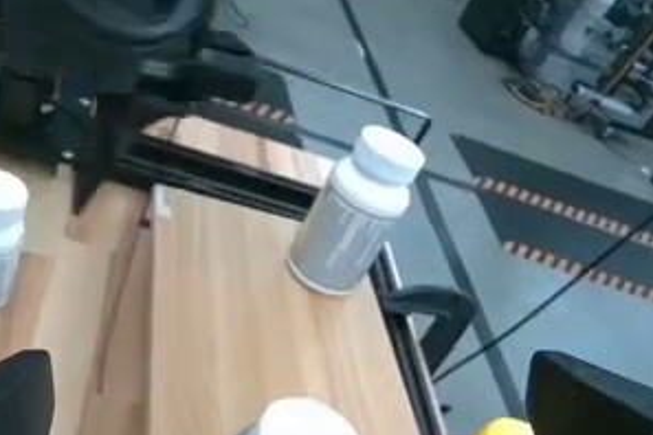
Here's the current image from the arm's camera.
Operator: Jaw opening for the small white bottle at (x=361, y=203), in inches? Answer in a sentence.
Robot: I'd estimate 2.2 in.
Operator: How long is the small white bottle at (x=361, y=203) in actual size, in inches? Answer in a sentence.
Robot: It's about 5.5 in long.
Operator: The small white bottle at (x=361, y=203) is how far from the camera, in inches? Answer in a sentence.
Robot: I'd estimate 21.1 in.
